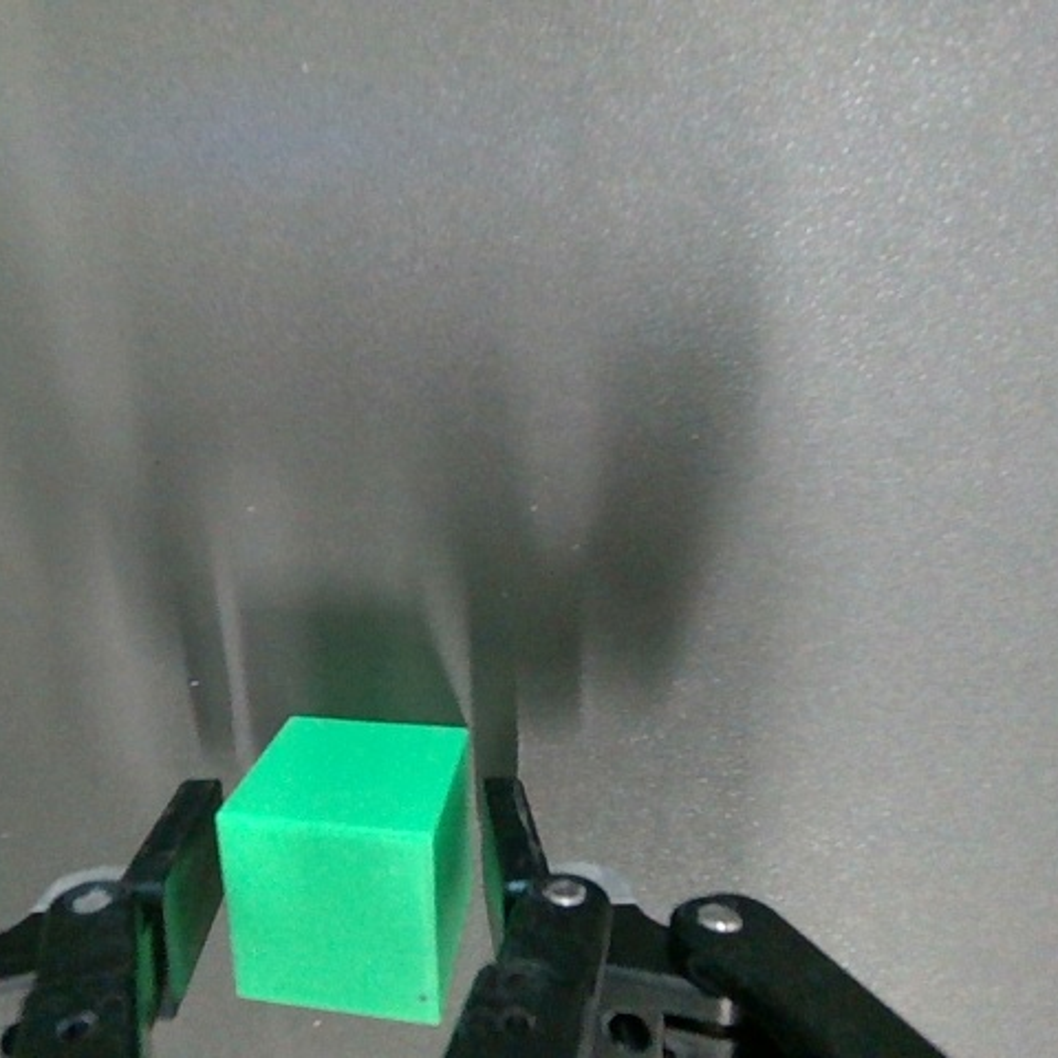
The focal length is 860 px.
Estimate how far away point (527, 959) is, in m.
0.095
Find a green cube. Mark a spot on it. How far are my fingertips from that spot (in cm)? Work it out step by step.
Where the fingertips would meet: pixel (352, 861), depth ≈ 16.4 cm
Green cube: pixel (347, 865), depth ≈ 12.9 cm
Ahead = object depth - fingertip depth = 12.9 - 16.4 = -3.5 cm
Right of the fingertips ≈ 0.1 cm
Down from the fingertips ≈ -1.3 cm
Distance = sqrt(ahead^2 + right^2 + down^2) = sqrt((-3.5)^2 + 0.1^2 + (-1.3)^2) = 3.7 cm
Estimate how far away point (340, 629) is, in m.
0.158
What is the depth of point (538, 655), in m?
0.151
